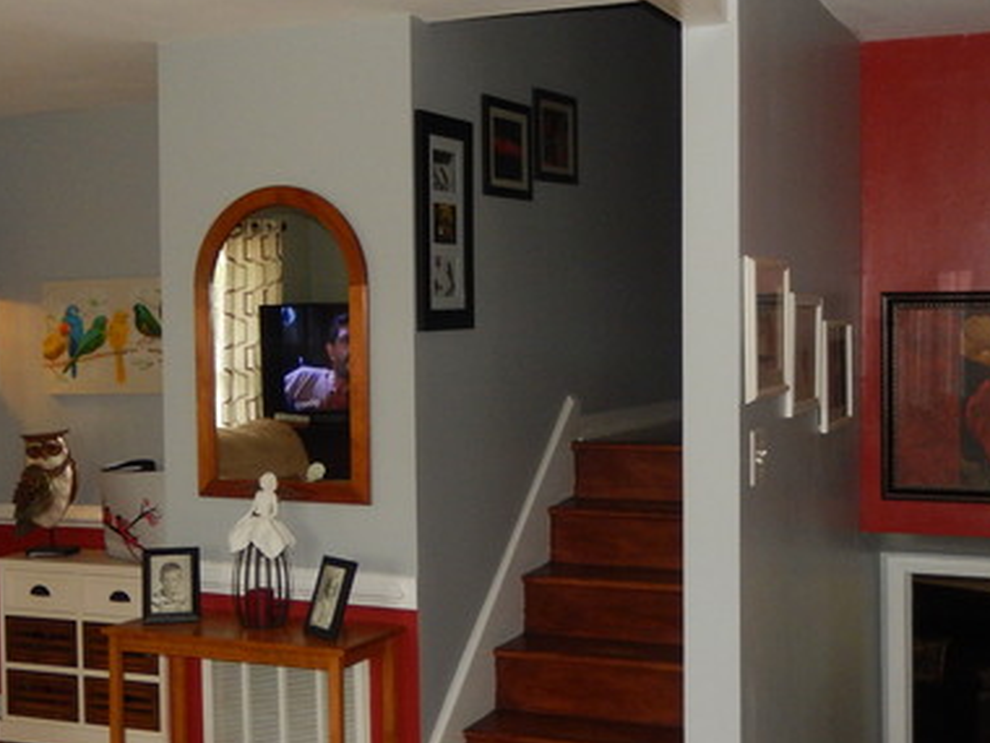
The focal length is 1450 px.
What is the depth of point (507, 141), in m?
4.72
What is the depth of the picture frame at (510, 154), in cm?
473.0
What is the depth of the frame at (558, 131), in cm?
508.6
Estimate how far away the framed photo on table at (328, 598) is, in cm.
403.9
